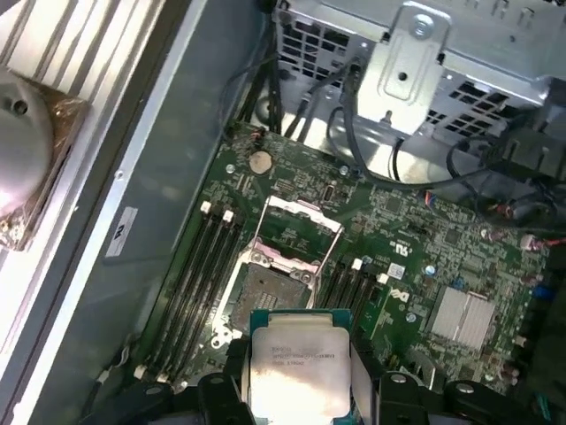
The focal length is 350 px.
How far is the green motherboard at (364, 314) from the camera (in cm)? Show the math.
True span ≈ 30.1 cm
Endpoints: (179, 243), (504, 369)
Apparent span = sqrt((504 - 179)^2 + (369 - 243)^2) = 349 px
Depth = focal length * true span / apparent span = 350 * 30.1 / 349 = 30.2 cm
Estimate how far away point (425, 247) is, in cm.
30.5
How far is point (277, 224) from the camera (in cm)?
30.9
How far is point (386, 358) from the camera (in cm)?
29.9
